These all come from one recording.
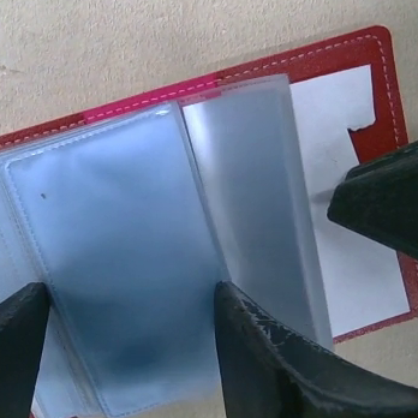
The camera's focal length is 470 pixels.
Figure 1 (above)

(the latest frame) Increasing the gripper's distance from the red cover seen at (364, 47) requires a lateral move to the left.
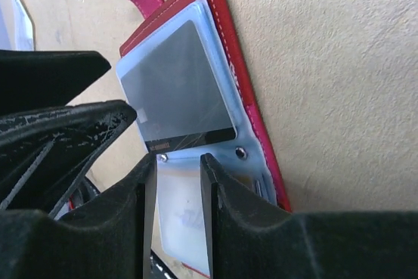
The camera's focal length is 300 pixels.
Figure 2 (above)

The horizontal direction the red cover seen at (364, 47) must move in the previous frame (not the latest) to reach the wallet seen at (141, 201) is left.
